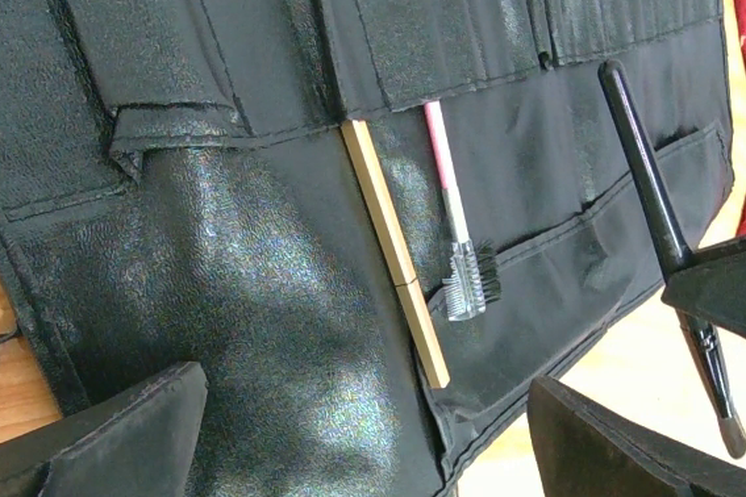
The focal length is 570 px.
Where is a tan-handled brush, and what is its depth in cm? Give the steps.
Pixel: (354, 129)
Endpoints: (351, 121), (442, 387)
Apparent size = √((442 − 351)² + (387 − 121)²) = 281 px
Actual size ≈ 9.4 cm
Depth = focal length × actual size / apparent size = 570 × 9.4 / 281 = 19.1 cm
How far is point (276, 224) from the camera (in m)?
0.165
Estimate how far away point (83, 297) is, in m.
0.133
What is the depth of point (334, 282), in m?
0.178
